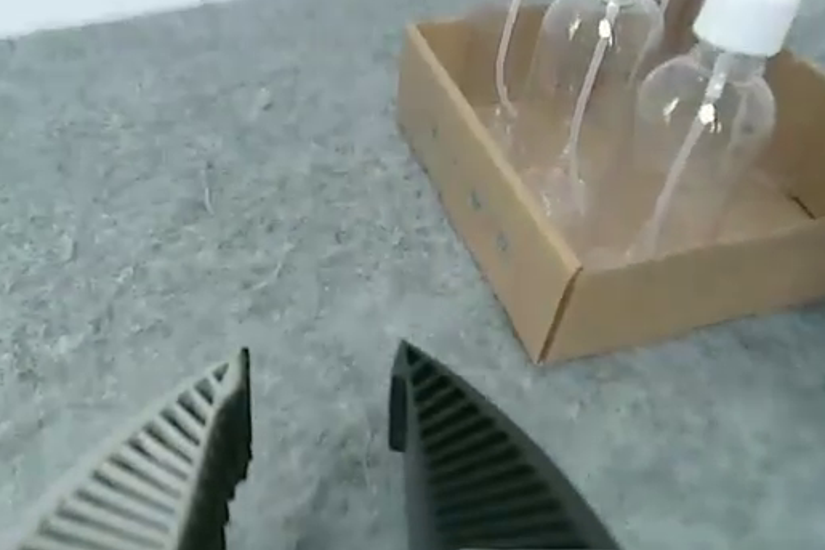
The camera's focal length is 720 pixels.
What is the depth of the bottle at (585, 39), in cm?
25.9
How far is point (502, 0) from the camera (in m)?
0.316
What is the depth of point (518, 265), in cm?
27.3
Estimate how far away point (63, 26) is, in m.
0.460
